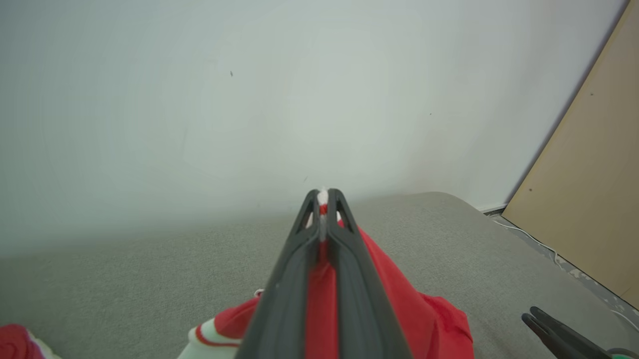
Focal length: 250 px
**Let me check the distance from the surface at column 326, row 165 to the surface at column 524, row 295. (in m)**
Roughly 0.487 metres in a straight line.

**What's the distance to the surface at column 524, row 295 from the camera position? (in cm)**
Estimated at 42.3 centimetres.

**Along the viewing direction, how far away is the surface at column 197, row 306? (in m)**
Depth: 0.282 metres.

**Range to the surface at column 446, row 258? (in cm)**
Somewhere near 46.6 centimetres.

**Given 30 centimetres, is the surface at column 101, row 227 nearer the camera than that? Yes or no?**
no

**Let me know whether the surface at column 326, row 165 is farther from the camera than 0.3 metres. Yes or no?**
yes

